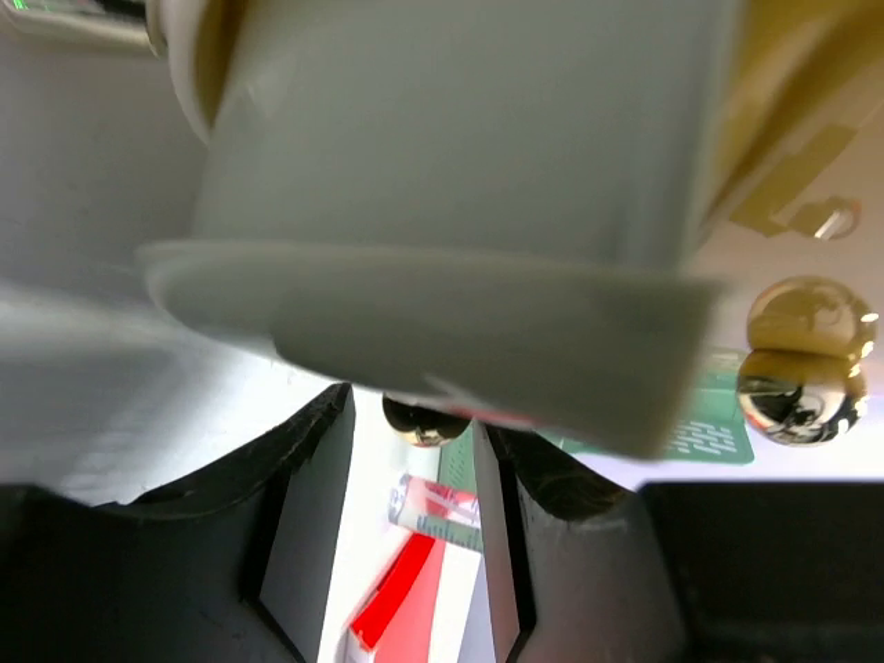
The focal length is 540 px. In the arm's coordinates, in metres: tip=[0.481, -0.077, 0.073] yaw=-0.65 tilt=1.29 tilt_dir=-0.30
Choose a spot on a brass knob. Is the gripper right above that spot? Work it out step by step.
Brass knob: pixel (803, 399)
Where the gripper would land: (253, 367)
Offset right in the picture ≈ -0.009 m (as if seen from straight overhead; perspective puts the point's pixel right of the landing spot)
Offset up in the picture ≈ 0.025 m (as if seen from straight overhead; perspective puts the point's pixel below the landing spot)
Picture right, in the arm's axes = (cos(yaw), sin(yaw)) = (cos(-0.65), sin(-0.65)) = (0.796, -0.605)
Picture up, in the arm's axes = (-sin(yaw), cos(yaw)) = (0.605, 0.796)
Move = offset right × picture right + offset up × picture up = -0.009 × (0.796, -0.605) + 0.025 × (0.605, 0.796) = (0.008, 0.025) m
Goal = tip + move = (0.481, -0.077) + (0.008, 0.025) = (0.489, -0.052) m
Distance to move = √(0.008² + 0.025²) = 0.026 m
Lined up (within 0.02 m)? 0.026 ≥ 0.02, so no
